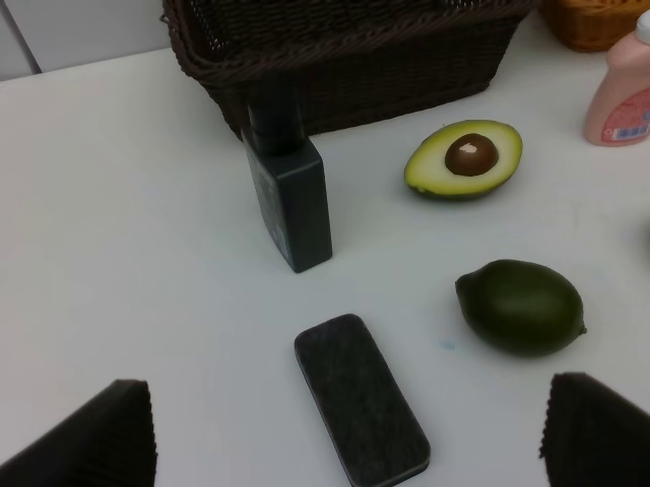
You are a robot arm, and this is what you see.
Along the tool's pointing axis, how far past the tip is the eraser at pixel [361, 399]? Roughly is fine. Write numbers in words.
Twenty-two centimetres
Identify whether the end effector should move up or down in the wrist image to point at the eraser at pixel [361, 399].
Down
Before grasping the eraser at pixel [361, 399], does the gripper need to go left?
No
